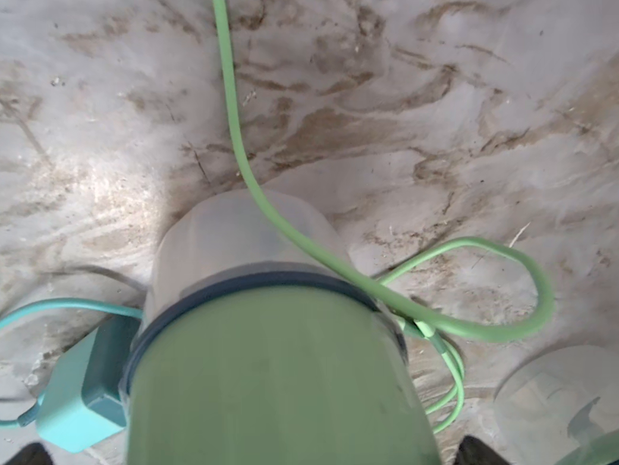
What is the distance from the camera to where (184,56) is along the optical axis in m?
0.128

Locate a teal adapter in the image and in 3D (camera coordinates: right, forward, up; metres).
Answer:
(78,399), at (-0.093, 0.149, -0.063)

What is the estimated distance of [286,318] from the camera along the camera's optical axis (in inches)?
3.98

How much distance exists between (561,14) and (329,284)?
4.82 inches

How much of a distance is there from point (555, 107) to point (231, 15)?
13.0 centimetres

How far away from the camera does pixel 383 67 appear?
0.147 metres

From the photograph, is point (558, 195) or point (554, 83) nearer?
point (554, 83)

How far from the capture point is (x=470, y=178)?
0.597ft

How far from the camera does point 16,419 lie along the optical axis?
19.9 centimetres

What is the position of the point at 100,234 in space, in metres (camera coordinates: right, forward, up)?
(-0.086, 0.154, -0.001)

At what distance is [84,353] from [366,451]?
0.445 feet

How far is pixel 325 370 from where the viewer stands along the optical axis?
93 millimetres

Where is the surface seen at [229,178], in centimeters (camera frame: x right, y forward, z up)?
(-3.3, 15.5, 2.0)

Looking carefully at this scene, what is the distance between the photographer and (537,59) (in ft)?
0.522

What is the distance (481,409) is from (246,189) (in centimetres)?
23.1

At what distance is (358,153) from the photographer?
0.533 ft

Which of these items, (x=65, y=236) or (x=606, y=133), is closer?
(x=65, y=236)
